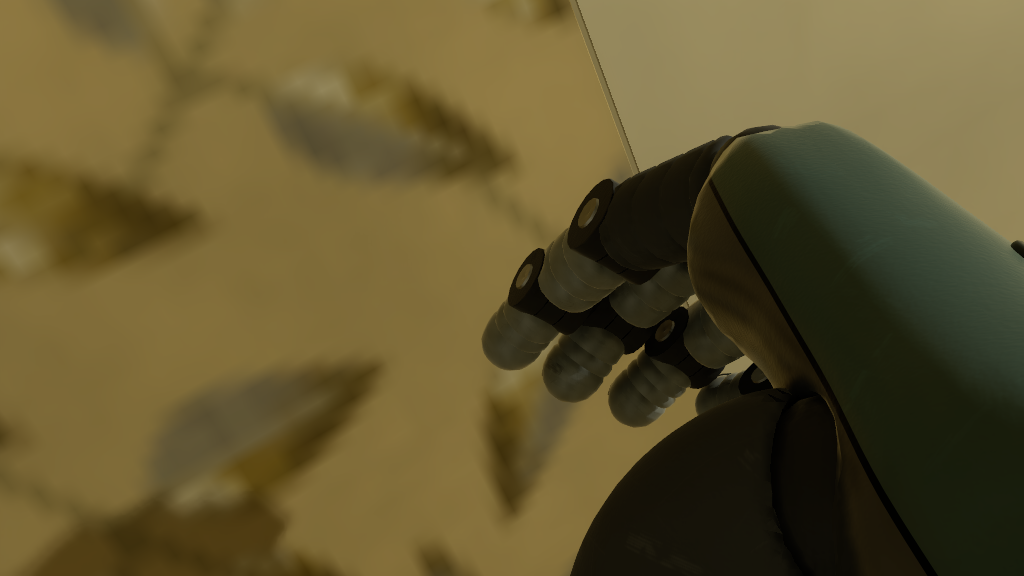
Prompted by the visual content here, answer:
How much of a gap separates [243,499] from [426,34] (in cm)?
13.9

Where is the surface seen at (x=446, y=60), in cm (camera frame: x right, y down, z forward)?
(-1.8, -6.3, 25.9)

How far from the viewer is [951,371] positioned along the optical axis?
84mm

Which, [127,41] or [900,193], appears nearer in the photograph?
[900,193]

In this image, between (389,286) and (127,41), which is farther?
(389,286)

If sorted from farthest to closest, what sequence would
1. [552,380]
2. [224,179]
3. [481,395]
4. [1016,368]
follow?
1. [481,395]
2. [224,179]
3. [552,380]
4. [1016,368]

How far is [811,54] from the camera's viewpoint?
30.9 cm

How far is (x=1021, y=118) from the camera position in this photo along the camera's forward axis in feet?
1.164

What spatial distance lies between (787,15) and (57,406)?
24.3 cm

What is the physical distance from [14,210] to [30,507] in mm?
77

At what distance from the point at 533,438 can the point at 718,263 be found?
183mm

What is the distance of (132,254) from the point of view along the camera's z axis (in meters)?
0.238

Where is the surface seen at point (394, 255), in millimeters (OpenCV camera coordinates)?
(-33, -9, 266)

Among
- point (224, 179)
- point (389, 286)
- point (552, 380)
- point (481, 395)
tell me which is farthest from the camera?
point (481, 395)

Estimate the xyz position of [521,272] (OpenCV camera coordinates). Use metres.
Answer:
(0.002, -0.003, 0.204)

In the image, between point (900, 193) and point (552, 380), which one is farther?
point (552, 380)

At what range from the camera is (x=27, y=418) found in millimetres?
236

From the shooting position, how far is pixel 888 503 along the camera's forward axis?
3.20 inches

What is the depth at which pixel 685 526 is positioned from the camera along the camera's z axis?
99 millimetres

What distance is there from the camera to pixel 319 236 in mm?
256

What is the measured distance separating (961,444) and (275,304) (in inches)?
8.04

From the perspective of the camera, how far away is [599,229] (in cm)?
17.7
